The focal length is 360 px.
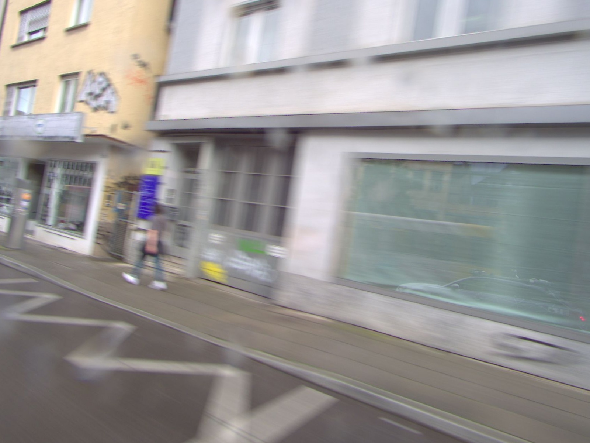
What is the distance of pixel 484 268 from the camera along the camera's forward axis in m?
4.92

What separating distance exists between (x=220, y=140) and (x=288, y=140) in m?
1.91

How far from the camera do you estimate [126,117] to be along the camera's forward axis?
35.9 ft

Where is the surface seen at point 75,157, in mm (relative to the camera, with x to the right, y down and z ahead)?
(-6737, -1878, 11625)

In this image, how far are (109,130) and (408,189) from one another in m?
8.94

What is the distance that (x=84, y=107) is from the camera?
38.3ft

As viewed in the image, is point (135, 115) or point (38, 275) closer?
point (38, 275)

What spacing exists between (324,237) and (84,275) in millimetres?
5041

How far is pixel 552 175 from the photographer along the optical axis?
4.64 m

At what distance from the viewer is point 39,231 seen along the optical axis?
12.4 meters

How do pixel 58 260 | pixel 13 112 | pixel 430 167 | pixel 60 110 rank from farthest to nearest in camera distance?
pixel 13 112 > pixel 60 110 > pixel 58 260 > pixel 430 167

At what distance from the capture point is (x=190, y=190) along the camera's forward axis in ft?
31.9

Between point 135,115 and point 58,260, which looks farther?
point 135,115

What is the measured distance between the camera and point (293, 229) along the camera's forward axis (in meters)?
6.71

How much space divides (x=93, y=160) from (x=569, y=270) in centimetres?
1166

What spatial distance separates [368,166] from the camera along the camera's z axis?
6.07 m

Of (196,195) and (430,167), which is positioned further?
(196,195)

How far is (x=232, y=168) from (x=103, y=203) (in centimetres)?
466

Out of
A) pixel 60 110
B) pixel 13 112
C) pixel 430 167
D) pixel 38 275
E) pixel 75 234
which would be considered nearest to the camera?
pixel 430 167

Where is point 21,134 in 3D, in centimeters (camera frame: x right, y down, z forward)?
(-882, -269, 1234)

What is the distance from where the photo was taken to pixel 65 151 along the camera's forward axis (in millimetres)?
12014

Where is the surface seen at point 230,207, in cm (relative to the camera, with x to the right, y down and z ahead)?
(-157, -33, 898)

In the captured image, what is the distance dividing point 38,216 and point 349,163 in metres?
13.3
